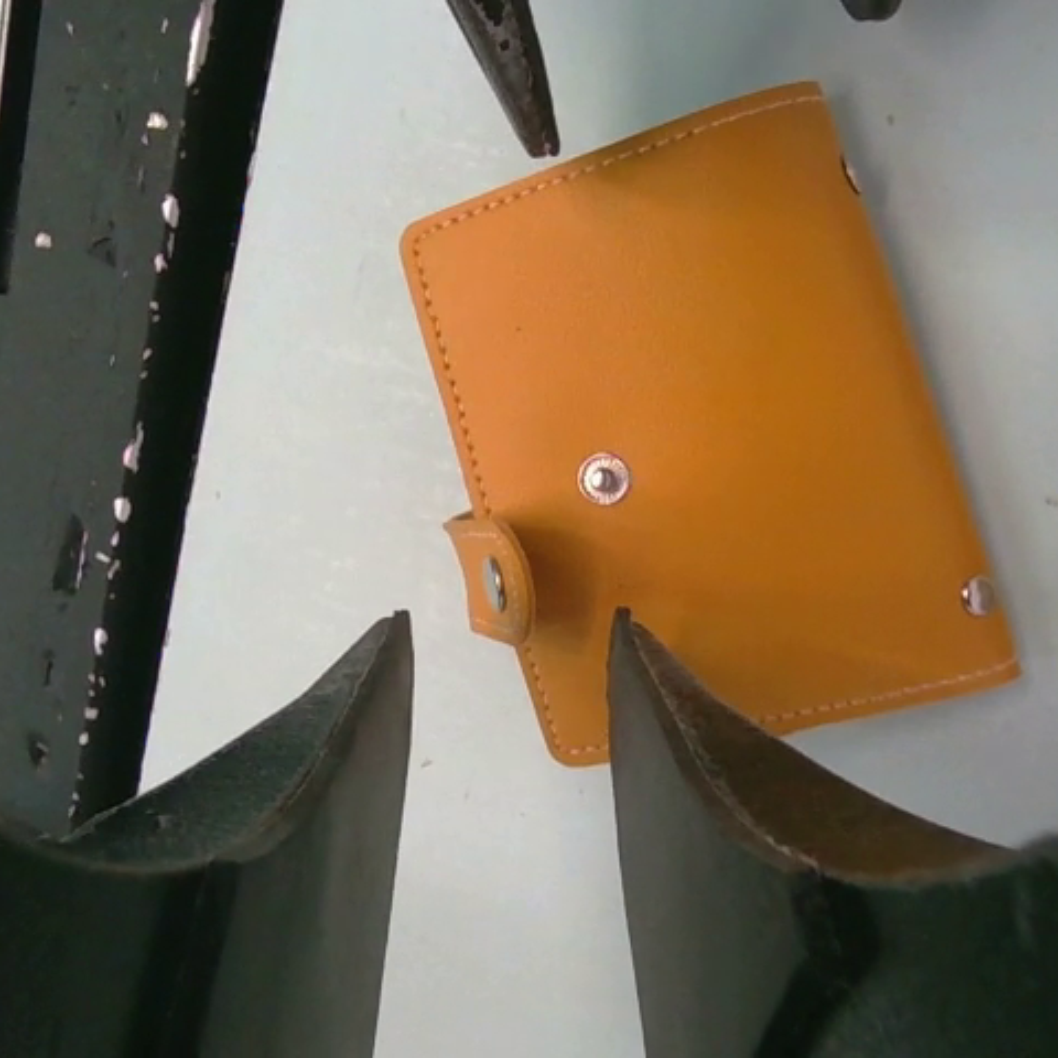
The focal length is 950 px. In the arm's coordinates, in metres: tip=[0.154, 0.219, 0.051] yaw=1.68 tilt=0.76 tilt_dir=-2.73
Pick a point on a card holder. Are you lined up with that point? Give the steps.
Card holder: pixel (706, 461)
Spot straight below the gripper: (523, 620)
Gap right in the image: about 0.027 m
Gap up in the image: about 0.026 m
Image right, in the arm's axes = (cos(yaw), sin(yaw)) = (cos(1.68), sin(1.68)) = (-0.109, 0.994)
Image up, in the arm's axes = (-sin(yaw), cos(yaw)) = (-0.994, -0.109)
Move = gap right * image right + gap up * image up = 0.027 * (-0.109, 0.994) + 0.026 * (-0.994, -0.109) = (-0.029, 0.024) m
New position = tip + move = (0.154, 0.219) + (-0.029, 0.024) = (0.125, 0.243) m
Distance to move = sqrt((-0.029)^2 + 0.024^2) = 0.038 m
Lined up (within 0.02 m)? 0.038 >= 0.02, so no
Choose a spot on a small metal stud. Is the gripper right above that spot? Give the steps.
Small metal stud: pixel (602, 472)
Spot straight below the gripper: (523, 620)
Gap right in the image: about 0.011 m
Gap up in the image: about 0.023 m
Image right, in the arm's axes = (cos(yaw), sin(yaw)) = (cos(1.68), sin(1.68)) = (-0.109, 0.994)
Image up, in the arm's axes = (-sin(yaw), cos(yaw)) = (-0.994, -0.109)
Move = gap right * image right + gap up * image up = 0.011 * (-0.109, 0.994) + 0.023 * (-0.994, -0.109) = (-0.024, 0.008) m
New position = tip + move = (0.154, 0.219) + (-0.024, 0.008) = (0.130, 0.227) m
Distance to move = sqrt((-0.024)^2 + 0.008^2) = 0.025 m
Lined up (within 0.02 m)? 0.025 >= 0.02, so no
